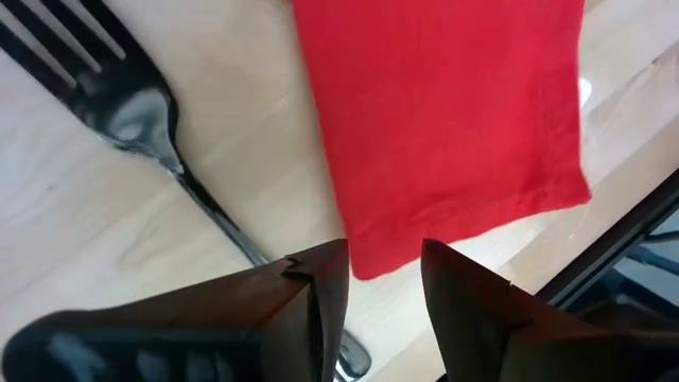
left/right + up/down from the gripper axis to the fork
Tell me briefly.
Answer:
About 2.7 inches to the left and 1.8 inches up.
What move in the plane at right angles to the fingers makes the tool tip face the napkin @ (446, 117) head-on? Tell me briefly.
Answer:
Just 1.3 inches to the right and 1.5 inches up.
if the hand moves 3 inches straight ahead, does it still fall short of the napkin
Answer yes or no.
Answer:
No.
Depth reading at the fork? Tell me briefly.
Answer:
It's about 3.9 inches away.
